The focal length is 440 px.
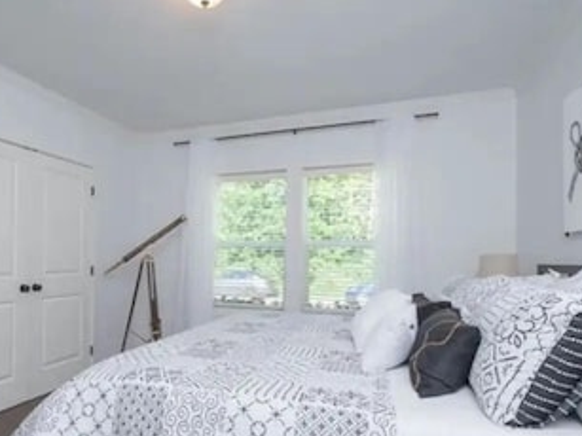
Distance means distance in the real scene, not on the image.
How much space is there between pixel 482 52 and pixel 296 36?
1.23m

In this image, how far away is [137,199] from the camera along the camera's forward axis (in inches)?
176

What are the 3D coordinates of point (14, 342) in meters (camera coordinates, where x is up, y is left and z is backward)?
(-0.94, 2.11, -2.91)

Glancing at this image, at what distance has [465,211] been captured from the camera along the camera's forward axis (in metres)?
3.82

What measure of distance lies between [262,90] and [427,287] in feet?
6.76

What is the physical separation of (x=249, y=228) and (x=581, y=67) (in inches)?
103

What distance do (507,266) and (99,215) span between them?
11.0ft

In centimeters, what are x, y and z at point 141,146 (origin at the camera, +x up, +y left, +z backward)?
(74, 164, -449)

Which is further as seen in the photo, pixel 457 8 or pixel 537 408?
pixel 457 8

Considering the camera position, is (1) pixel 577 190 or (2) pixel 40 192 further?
(2) pixel 40 192

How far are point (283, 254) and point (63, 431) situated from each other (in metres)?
2.91

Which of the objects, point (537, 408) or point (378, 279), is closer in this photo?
point (537, 408)

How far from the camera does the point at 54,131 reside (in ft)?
11.1

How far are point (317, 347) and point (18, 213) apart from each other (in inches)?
97.4

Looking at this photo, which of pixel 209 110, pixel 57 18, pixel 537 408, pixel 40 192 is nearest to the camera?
pixel 537 408

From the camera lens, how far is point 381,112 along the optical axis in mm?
3977

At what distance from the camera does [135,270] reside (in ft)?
14.3

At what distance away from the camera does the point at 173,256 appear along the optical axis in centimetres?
434

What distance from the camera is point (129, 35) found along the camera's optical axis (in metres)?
2.57

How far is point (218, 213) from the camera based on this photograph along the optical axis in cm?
429

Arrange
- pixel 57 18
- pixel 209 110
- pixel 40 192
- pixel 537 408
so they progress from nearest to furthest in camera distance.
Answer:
pixel 537 408
pixel 57 18
pixel 40 192
pixel 209 110

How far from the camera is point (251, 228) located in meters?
4.23

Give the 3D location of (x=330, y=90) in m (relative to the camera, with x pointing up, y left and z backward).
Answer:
(0.98, -0.25, -3.63)
